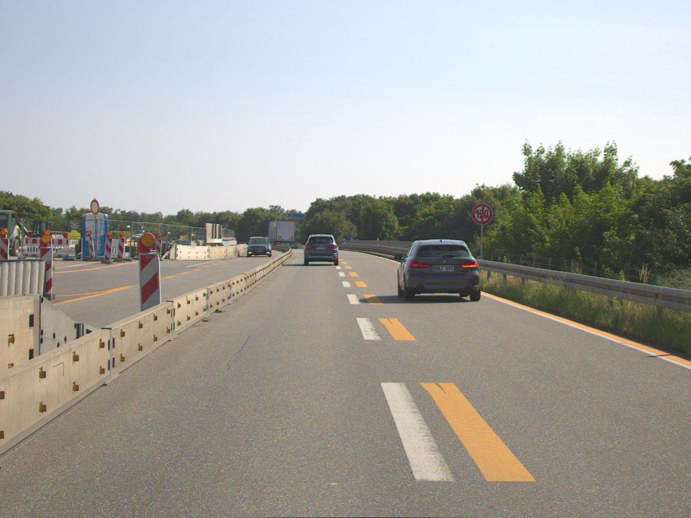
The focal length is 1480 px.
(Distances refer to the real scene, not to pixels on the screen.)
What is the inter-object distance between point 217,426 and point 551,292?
21760 mm

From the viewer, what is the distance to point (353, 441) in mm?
10939

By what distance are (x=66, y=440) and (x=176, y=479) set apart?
179 centimetres

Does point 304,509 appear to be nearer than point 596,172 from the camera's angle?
Yes

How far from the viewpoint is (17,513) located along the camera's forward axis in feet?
26.4

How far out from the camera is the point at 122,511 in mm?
8083

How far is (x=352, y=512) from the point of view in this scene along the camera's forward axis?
8.21m

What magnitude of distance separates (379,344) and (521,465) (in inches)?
406

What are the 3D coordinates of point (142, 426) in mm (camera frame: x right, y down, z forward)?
(-1607, 1320, 11735)

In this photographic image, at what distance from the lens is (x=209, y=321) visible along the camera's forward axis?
972 inches

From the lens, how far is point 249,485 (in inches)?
359

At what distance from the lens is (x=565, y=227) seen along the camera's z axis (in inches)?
2232

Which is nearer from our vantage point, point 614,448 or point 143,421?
point 614,448

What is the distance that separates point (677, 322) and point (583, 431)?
9932 mm

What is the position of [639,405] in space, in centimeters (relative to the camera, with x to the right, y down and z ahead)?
(266, 132, 1335)

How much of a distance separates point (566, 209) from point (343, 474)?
5682 cm

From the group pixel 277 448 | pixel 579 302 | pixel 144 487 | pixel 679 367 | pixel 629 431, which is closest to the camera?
pixel 144 487

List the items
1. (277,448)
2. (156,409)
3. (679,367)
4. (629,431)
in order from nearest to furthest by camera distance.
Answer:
(277,448) < (629,431) < (156,409) < (679,367)

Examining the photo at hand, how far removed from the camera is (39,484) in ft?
29.6

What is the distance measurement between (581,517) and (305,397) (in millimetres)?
5938

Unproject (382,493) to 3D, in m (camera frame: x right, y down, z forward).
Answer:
(0.22, 1.40, 8.90)

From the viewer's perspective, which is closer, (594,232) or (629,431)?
(629,431)

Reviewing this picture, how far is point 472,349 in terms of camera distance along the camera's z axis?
64.6 feet
